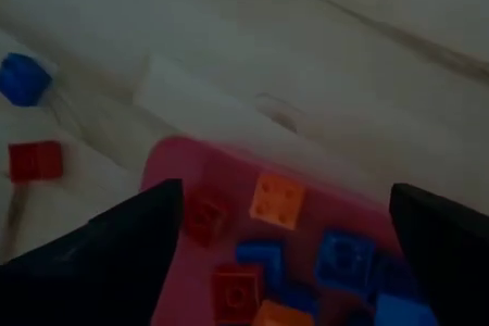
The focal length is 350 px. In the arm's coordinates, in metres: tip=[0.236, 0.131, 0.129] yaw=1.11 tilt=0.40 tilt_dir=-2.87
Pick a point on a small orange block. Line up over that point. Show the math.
Small orange block: pixel (279, 193)
Where the gripper would land: (328, 146)
Error right in the image ≈ -0.030 m
Error up in the image ≈ -0.030 m
Image right, in the arm's axes = (cos(yaw), sin(yaw)) = (cos(1.11), sin(1.11)) = (0.445, 0.896)
Image up, in the arm's axes = (-sin(yaw), cos(yaw)) = (-0.896, 0.445)
Move = error right · image right + error up · image up = -0.030 · (0.445, 0.896) + (-0.030) · (-0.896, 0.445) = (0.014, -0.040) m
New position = tip + move = (0.236, 0.131) + (0.014, -0.040) = (0.250, 0.091) m
Distance to move = √(0.014² + (-0.040)²) = 0.042 m
Lined up before moving (within 0.02 m)? 0.042 ≥ 0.02, so no
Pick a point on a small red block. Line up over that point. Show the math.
Small red block: pixel (236, 278)
Where the gripper would land: (328, 146)
Error right in the image ≈ -0.054 m
Error up in the image ≈ -0.083 m
Image right, in the arm's axes = (cos(yaw), sin(yaw)) = (cos(1.11), sin(1.11)) = (0.445, 0.896)
Image up, in the arm's axes = (-sin(yaw), cos(yaw)) = (-0.896, 0.445)
Move = error right · image right + error up · image up = -0.054 · (0.445, 0.896) + (-0.083) · (-0.896, 0.445) = (0.050, -0.085) m
New position = tip + move = (0.236, 0.131) + (0.050, -0.085) = (0.286, 0.046) m
Distance to move = √(0.050² + (-0.085)²) = 0.099 m
Lined up before moving (within 0.02 m)? 0.099 ≥ 0.02, so no
